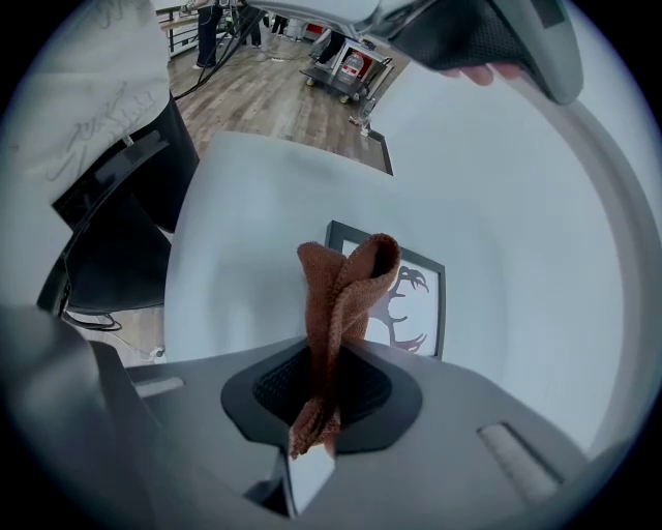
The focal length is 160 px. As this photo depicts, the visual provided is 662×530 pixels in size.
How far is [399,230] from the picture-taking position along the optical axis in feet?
0.66

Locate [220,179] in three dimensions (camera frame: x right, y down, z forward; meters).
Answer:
(-0.111, -0.082, 0.131)

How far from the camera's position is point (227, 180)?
13.3 cm

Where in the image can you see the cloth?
(344, 288)

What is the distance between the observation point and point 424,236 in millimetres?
223

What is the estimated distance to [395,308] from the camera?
17.1cm

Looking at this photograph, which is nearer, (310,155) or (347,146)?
(310,155)

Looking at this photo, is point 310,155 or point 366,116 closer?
point 310,155

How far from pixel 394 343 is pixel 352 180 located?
20.8 cm

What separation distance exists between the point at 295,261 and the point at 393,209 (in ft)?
0.52

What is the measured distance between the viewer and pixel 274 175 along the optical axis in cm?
15.2

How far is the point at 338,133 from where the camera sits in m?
1.29

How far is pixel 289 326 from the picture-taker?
126mm

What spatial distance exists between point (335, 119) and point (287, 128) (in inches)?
25.37

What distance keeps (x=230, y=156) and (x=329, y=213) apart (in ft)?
0.43

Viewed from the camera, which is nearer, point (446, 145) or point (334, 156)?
point (334, 156)

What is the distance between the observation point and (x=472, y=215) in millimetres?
377

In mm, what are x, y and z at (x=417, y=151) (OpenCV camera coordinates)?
(718, -884, 1022)
